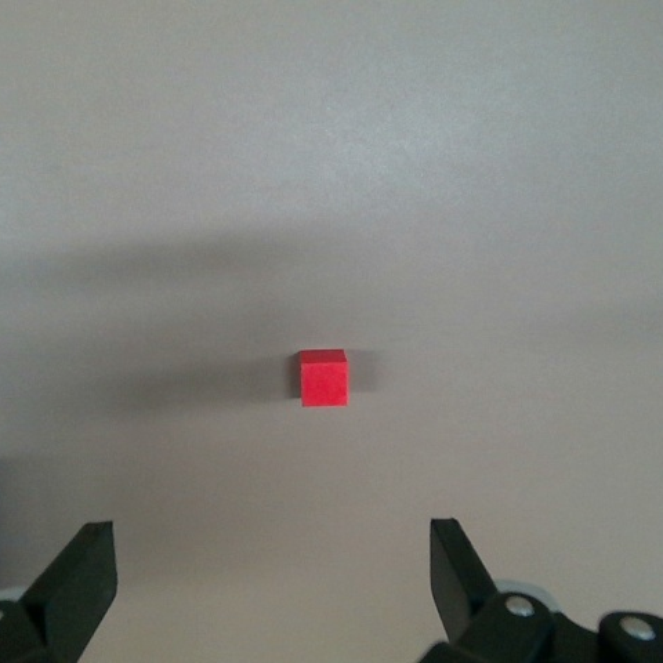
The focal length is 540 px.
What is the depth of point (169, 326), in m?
0.42
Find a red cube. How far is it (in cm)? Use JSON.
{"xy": [325, 377], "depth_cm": 40.0}
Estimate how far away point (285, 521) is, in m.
0.47
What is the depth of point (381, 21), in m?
0.37
